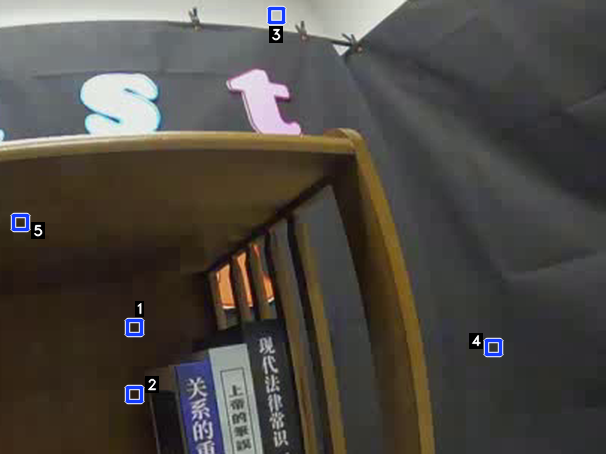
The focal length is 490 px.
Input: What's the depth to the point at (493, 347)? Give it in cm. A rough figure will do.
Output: 117 cm
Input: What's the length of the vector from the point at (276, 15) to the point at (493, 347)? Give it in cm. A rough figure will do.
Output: 134 cm
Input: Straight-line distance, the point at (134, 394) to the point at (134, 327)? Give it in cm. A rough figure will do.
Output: 10 cm
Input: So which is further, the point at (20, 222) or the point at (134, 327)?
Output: the point at (134, 327)
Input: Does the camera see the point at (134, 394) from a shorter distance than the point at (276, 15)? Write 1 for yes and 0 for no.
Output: 1
